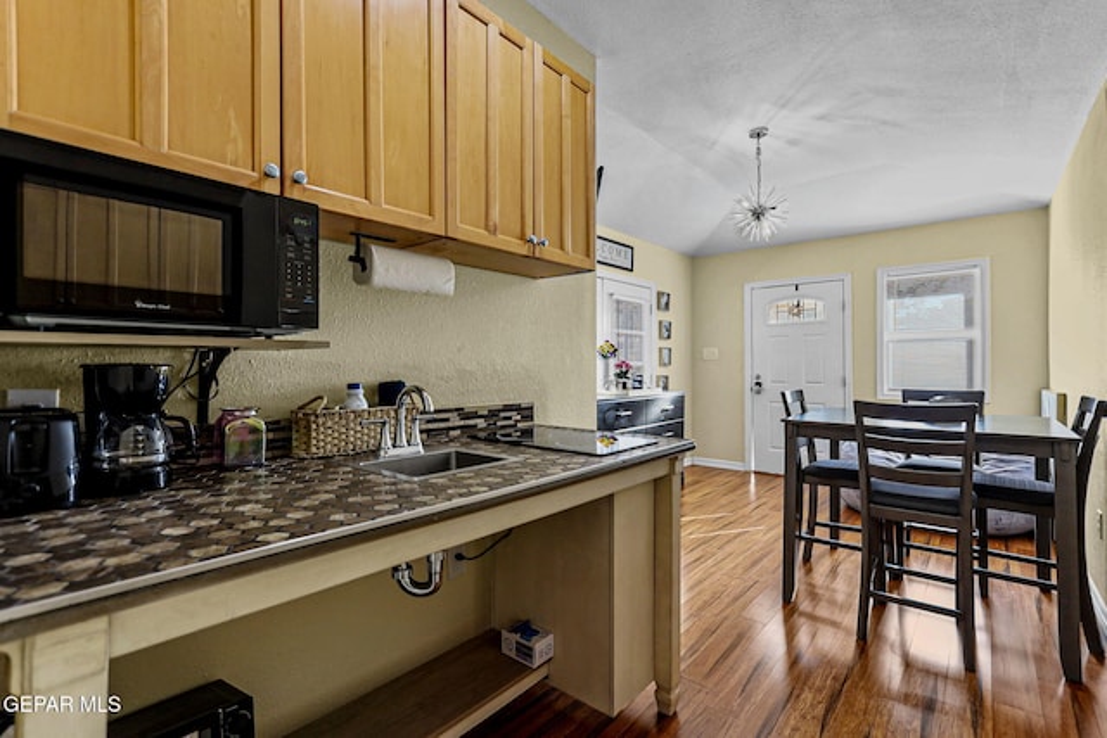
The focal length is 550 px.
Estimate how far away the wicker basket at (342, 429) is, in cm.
153.9
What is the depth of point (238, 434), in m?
1.35
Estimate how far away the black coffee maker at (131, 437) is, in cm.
111.9
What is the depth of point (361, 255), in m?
1.61
